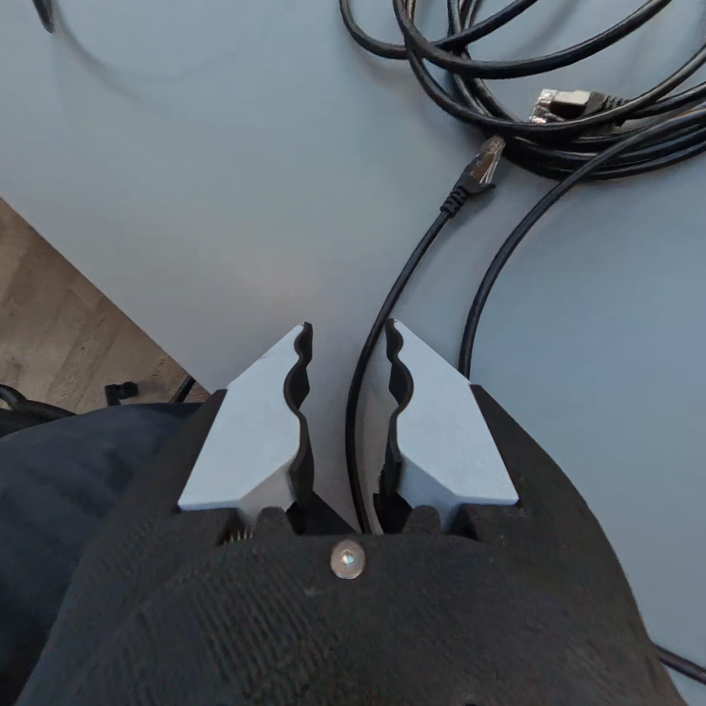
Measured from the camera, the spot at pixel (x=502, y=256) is 15.0 centimetres away.
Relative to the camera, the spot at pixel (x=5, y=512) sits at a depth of 17.2 centimetres.
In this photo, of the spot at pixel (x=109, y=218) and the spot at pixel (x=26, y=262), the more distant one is the spot at pixel (x=26, y=262).
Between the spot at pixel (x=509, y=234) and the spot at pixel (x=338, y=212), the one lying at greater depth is the spot at pixel (x=338, y=212).
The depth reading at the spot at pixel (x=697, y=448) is 13.6 centimetres.
